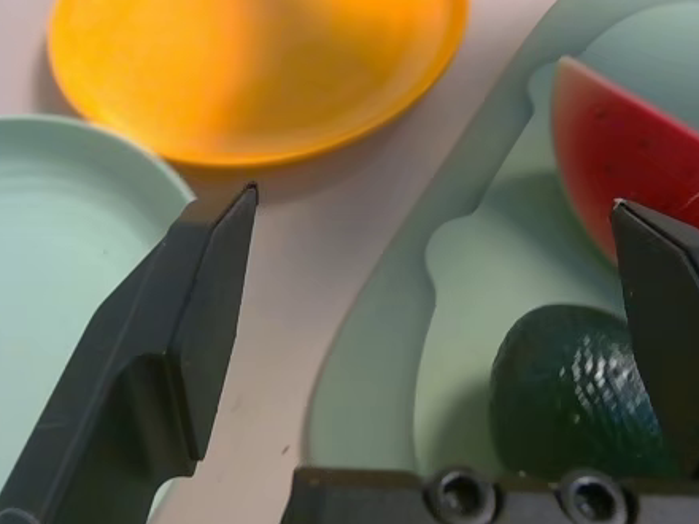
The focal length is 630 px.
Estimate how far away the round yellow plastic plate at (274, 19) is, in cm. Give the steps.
Real size ≈ 20.1 cm
Edges: (50, 40), (467, 2)
Apparent size = √((467 - 50)² + (40 - 2)²) = 419 px
Depth = focal length × real size / apparent size = 630 × 20.1 / 419 = 30.2 cm
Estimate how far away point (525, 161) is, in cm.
26.0
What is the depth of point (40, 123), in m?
0.258
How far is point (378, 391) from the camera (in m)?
0.207
